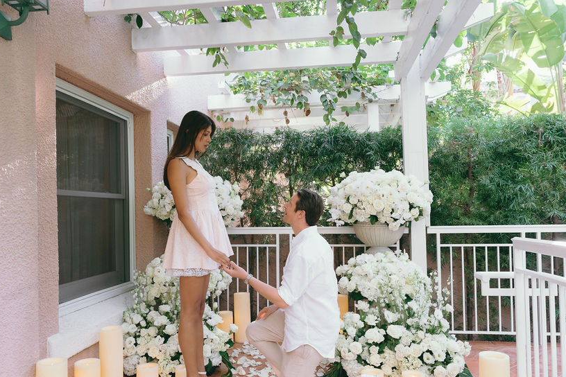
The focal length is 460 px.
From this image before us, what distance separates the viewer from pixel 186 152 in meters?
2.50

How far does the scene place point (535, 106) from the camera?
24.4ft

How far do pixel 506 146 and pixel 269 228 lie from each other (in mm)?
2154

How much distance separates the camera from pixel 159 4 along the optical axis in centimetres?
273

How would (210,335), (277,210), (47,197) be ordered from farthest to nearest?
(277,210)
(210,335)
(47,197)

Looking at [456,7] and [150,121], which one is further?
[150,121]

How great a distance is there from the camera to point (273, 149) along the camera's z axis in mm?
4542

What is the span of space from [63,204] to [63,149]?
34 cm

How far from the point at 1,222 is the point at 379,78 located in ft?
13.1

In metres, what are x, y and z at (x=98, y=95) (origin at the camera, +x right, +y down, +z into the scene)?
(-1.28, -0.64, 3.18)

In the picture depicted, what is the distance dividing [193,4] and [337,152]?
211 centimetres

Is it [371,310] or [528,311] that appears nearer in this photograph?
[528,311]

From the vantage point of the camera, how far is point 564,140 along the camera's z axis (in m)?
3.95

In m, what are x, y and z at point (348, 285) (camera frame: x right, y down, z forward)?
(0.44, 0.66, 3.14)

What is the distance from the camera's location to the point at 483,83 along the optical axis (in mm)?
12012

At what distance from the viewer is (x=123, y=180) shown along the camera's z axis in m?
3.56

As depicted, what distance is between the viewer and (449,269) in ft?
13.6

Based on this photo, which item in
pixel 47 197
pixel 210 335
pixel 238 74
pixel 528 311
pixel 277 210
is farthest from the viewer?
pixel 238 74

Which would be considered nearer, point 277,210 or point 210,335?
point 210,335

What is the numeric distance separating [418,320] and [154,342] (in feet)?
5.40

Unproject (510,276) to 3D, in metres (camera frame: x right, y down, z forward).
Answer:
(1.07, 0.42, 2.21)

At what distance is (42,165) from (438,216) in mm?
3268

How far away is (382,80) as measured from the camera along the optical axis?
196 inches
